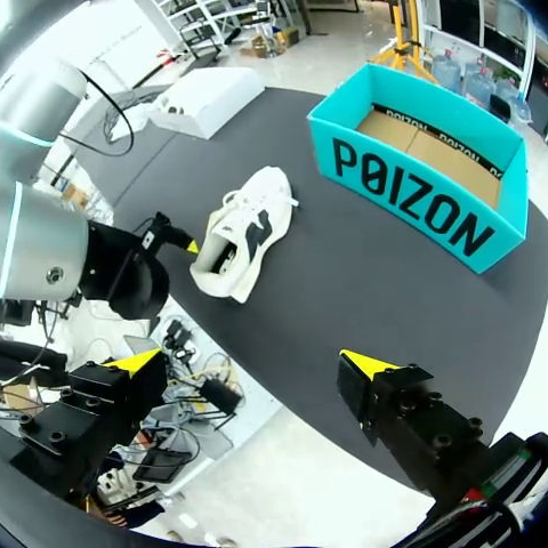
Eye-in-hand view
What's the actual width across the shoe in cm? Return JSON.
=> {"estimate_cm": 12.4}
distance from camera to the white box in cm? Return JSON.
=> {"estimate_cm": 69.3}
